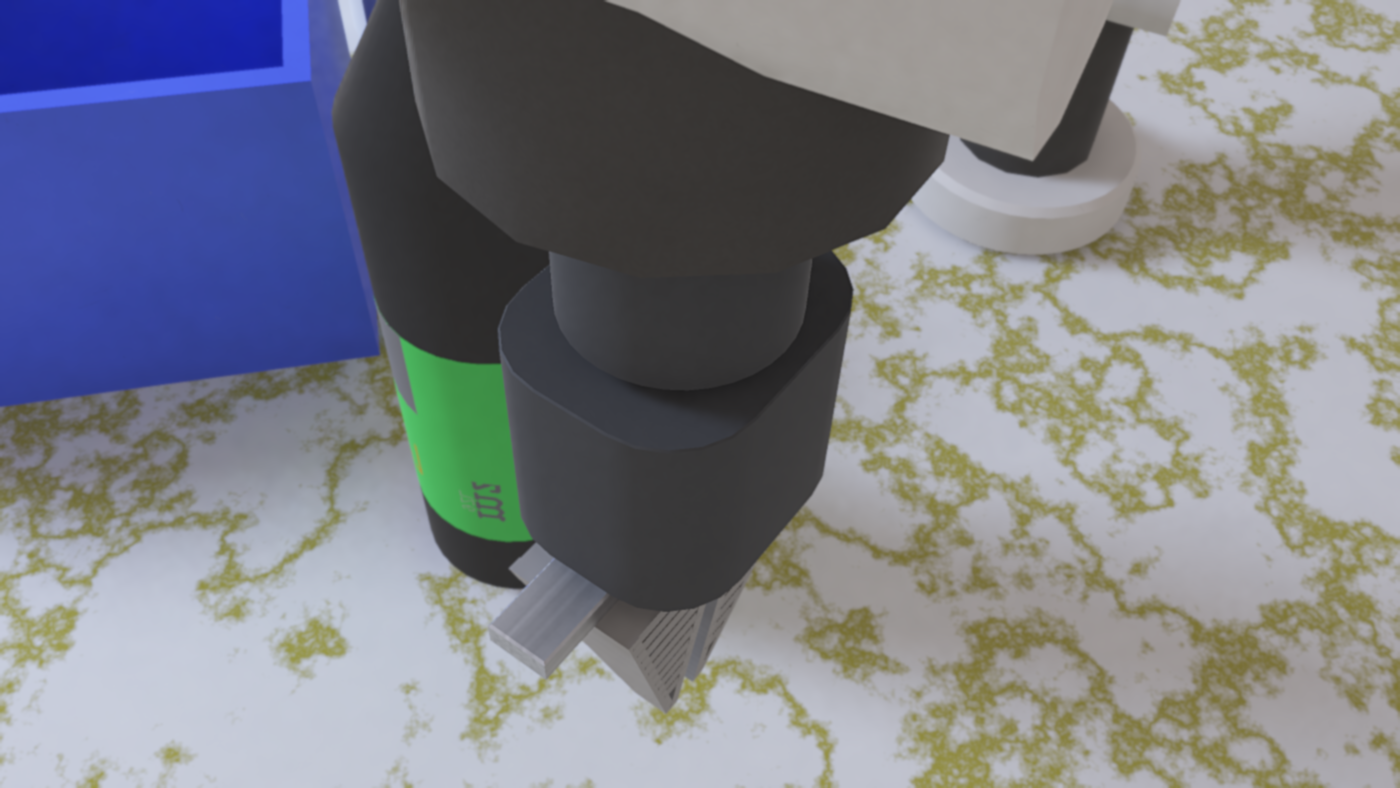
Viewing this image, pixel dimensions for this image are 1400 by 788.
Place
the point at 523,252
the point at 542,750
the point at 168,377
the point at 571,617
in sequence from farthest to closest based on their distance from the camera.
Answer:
the point at 168,377 → the point at 542,750 → the point at 523,252 → the point at 571,617

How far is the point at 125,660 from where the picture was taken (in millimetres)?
539

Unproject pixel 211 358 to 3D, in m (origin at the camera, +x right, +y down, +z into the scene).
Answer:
(-0.236, -0.017, 0.622)

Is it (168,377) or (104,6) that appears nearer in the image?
(168,377)

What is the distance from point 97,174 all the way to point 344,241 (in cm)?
10.4

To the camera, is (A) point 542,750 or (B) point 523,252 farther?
(A) point 542,750

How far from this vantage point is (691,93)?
0.141 meters

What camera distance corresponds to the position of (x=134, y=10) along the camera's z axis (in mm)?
679

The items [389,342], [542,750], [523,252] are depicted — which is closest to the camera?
[523,252]

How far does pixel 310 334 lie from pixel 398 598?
14.5 centimetres

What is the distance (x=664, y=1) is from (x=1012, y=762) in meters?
0.461

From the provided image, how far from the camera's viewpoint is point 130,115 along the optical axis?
0.507m

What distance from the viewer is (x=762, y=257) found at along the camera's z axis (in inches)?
6.30

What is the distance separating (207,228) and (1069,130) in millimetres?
425

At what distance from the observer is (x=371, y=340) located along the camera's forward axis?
25.03 inches

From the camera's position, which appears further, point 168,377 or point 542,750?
point 168,377

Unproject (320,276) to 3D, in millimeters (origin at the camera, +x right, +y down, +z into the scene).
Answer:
(-175, -54, 595)

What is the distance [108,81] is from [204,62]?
0.173 feet

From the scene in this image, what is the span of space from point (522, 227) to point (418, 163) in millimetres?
231

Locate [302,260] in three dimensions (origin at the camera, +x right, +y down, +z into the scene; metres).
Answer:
(-0.180, -0.061, 0.585)

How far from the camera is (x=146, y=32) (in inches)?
27.18

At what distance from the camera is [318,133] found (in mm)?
533

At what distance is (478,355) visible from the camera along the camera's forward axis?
0.441m
